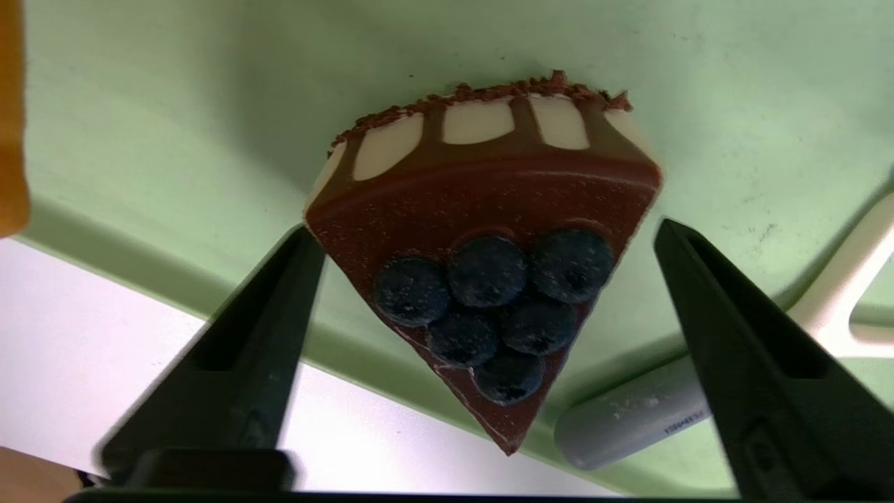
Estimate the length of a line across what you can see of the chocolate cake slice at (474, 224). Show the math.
Physical span: about 6.5 cm
Edges: (334, 148), (598, 291)
Span in pixels = sqrt((598 - 334)^2 + (291 - 148)^2) = 300 px
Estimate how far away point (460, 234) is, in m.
0.089
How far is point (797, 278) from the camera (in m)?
0.145
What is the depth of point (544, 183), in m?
0.083
